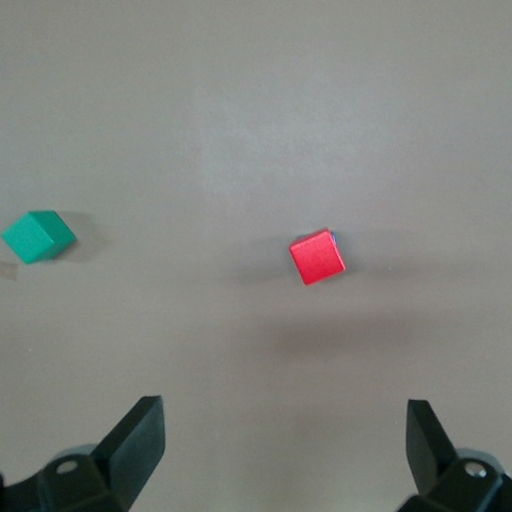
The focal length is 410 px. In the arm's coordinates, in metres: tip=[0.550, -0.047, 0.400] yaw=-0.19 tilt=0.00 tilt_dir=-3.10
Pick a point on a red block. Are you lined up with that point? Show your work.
Red block: at (317, 258)
Spot straight below the gripper: (305, 276)
Error right in the picture ≈ 0.014 m
Error up in the picture ≈ 0.022 m
Picture right, in the arm's axes = (cos(yaw), sin(yaw)) = (cos(-0.19), sin(-0.19)) = (0.982, -0.189)
Picture up, in the arm's axes = (-sin(yaw), cos(yaw)) = (0.189, 0.982)
Move = error right × picture right + error up × picture up = 0.014 × (0.982, -0.189) + 0.022 × (0.189, 0.982) = (0.018, 0.019) m
New position = tip + move = (0.550, -0.047) + (0.018, 0.019) = (0.568, -0.028) m
Length of the move = √(0.018² + 0.019²) = 0.026 m
Lined up (within 0.02 m)? 0.026 ≥ 0.02, so no
